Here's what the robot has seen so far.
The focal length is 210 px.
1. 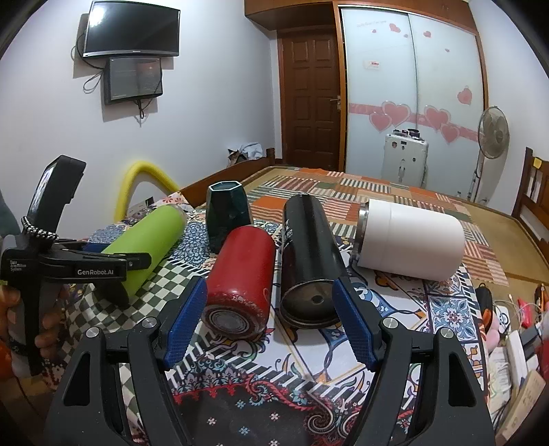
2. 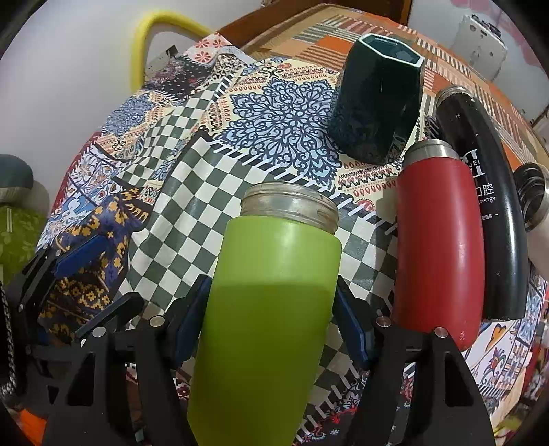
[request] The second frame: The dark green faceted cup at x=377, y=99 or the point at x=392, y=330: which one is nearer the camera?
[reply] The point at x=392, y=330.
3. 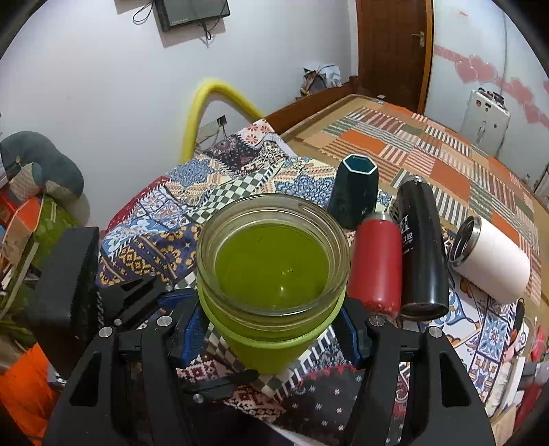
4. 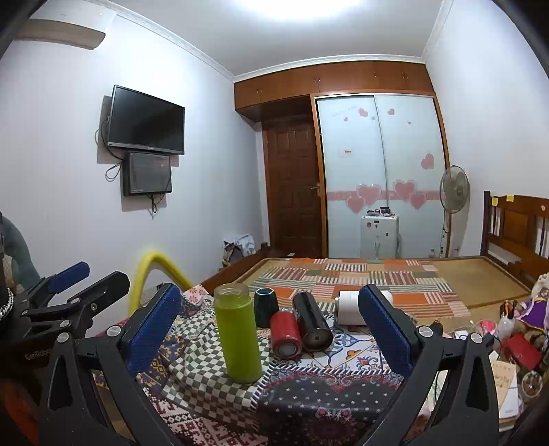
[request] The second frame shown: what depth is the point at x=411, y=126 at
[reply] 0.114 metres.
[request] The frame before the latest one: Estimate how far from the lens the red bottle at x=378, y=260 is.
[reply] 0.192 metres.
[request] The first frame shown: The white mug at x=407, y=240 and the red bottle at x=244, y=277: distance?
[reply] 0.171 metres.
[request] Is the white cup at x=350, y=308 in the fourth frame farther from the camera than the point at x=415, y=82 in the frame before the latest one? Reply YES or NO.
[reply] NO.
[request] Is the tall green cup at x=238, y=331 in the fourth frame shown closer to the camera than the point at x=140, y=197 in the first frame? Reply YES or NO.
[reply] YES.
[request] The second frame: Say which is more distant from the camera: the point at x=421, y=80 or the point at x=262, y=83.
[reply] The point at x=262, y=83.
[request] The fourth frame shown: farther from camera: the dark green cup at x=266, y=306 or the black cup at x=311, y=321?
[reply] The dark green cup.
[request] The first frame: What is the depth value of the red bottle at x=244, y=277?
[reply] 0.163 metres.
